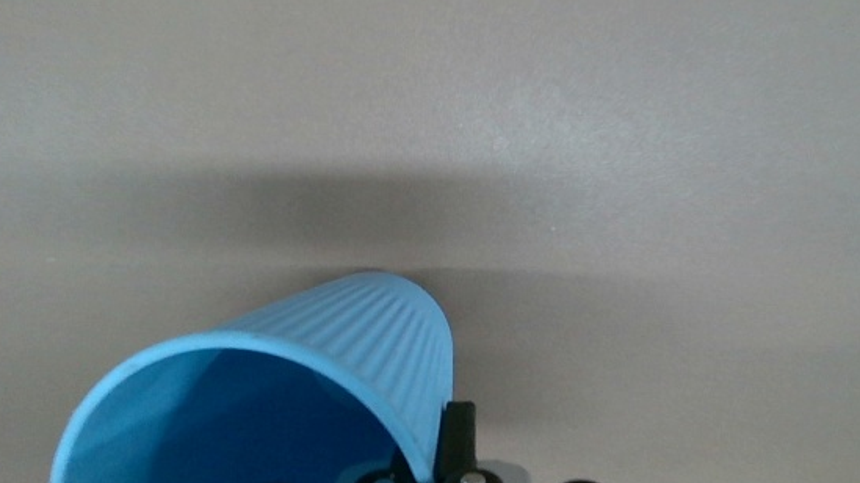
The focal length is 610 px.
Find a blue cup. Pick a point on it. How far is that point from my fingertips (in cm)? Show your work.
Where the fingertips would meet: pixel (441, 435), depth ≈ 16.4 cm
Blue cup: pixel (298, 395), depth ≈ 21.4 cm
Forward = object depth - fingertip depth = 21.4 - 16.4 = 5.0 cm
Right of the fingertips ≈ -5.4 cm
Down from the fingertips ≈ 0.5 cm
Distance = sqrt(forward^2 + right^2 + down^2) = sqrt(5.0^2 + (-5.4)^2 + 0.5^2) = 7.4 cm
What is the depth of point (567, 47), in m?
0.235
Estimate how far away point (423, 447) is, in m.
0.124
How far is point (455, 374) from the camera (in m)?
0.244
